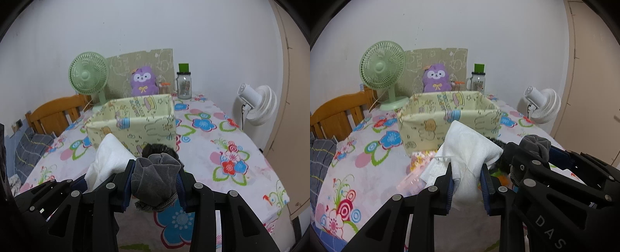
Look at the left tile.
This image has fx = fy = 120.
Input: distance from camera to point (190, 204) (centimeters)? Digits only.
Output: 6.3
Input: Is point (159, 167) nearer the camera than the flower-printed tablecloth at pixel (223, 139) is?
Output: Yes.
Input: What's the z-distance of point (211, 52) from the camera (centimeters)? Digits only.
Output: 54.4
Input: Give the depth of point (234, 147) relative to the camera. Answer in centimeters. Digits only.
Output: 25.0
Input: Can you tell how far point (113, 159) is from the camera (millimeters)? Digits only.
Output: 133
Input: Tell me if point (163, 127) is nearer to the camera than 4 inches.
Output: No.
